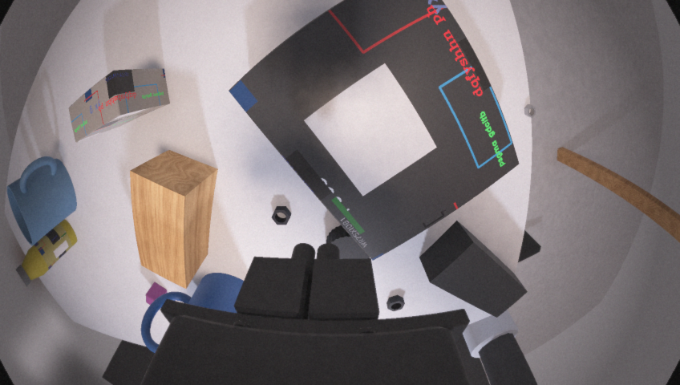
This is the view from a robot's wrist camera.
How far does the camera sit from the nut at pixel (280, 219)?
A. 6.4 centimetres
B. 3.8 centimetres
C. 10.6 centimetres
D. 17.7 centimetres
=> D.
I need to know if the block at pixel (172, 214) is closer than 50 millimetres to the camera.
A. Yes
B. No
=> B.
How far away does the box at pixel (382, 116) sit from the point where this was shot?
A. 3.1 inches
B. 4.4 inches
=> B.
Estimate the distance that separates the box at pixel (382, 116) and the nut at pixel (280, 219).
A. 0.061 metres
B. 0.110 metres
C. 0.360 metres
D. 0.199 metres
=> B.
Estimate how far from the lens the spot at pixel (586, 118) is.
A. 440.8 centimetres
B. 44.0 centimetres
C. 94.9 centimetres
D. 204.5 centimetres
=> C.
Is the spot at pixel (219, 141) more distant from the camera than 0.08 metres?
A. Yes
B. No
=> A.
